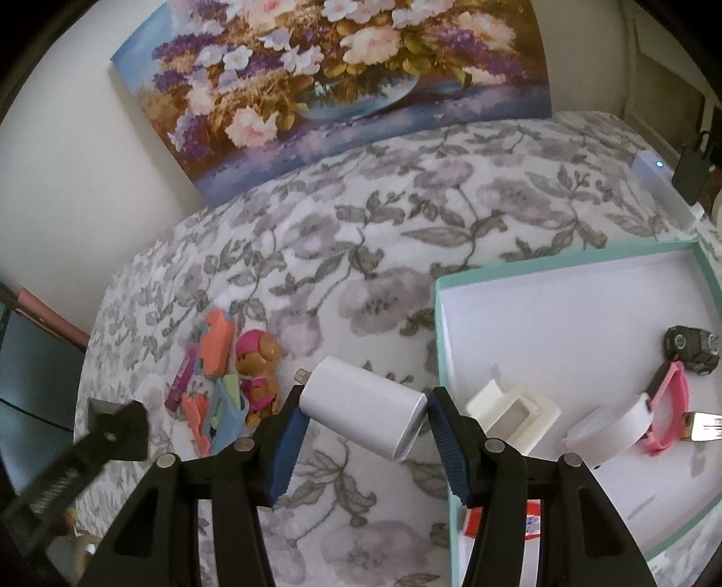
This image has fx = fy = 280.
- which one closer to camera, pixel (526, 318) or pixel (293, 93)? Tell me briefly.
- Going with pixel (526, 318).
- which one closer to camera, pixel (594, 369) or pixel (317, 498)? Tell me briefly.
- Going with pixel (594, 369).
- which one closer to camera, pixel (255, 466) or pixel (552, 391)? Tell me briefly.
- Going with pixel (255, 466).
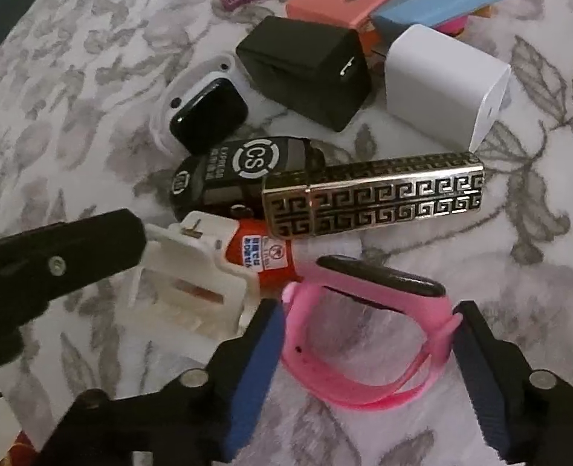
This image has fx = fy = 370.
- which one closer to camera, pixel (136, 6) or pixel (416, 58)? Tell me briefly.
- Going with pixel (416, 58).
- which one closer to camera, pixel (350, 49) or pixel (444, 449)? Tell me briefly.
- Going with pixel (444, 449).
- which one closer to camera, pixel (291, 313) or pixel (375, 59)? Tell me briefly.
- Going with pixel (291, 313).
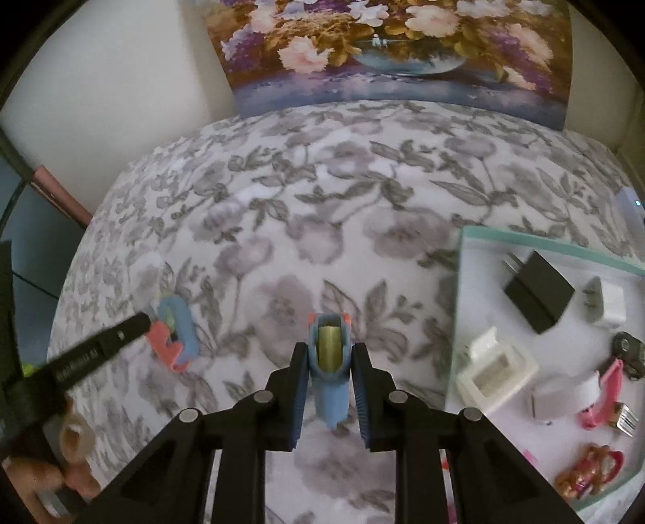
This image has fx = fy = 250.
- which one closer to camera, pixel (390, 303) or pixel (216, 153)? Tell me briefly.
- Going with pixel (390, 303).
- which one closer to camera, pixel (483, 305) or pixel (415, 408)? Tell me briefly.
- Going with pixel (415, 408).
- which one closer to camera, pixel (132, 172) or pixel (197, 411)? Tell me briefly.
- Going with pixel (197, 411).
